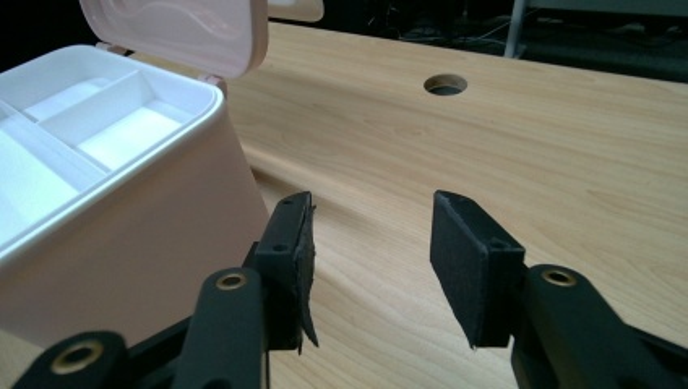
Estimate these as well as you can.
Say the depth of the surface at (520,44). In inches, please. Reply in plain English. I'd say 63.5 in.
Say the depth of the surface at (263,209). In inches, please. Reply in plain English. Looks like 10.5 in.
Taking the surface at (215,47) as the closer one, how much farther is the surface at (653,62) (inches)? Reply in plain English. Roughly 49.3 in farther from the camera.
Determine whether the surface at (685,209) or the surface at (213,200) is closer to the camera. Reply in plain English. The surface at (213,200) is nearer.
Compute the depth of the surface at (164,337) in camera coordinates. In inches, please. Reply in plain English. 2.5 in from the camera.
